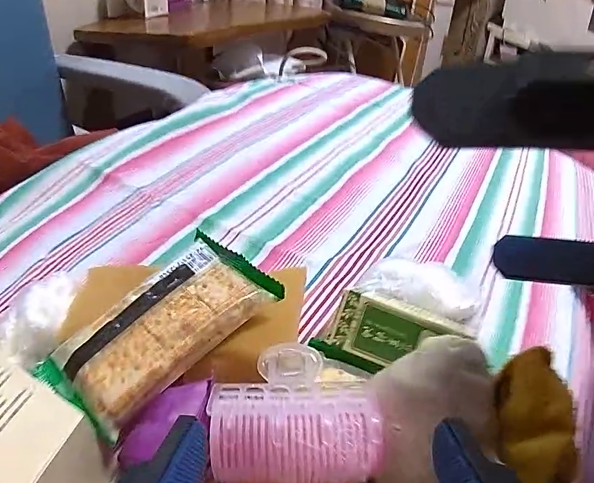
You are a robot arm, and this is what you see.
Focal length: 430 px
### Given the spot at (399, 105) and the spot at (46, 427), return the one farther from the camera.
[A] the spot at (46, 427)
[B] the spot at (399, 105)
[B]

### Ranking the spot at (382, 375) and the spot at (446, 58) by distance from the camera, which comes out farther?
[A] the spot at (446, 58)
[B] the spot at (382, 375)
[A]

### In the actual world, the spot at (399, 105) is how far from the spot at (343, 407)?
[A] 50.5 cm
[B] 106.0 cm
[A]

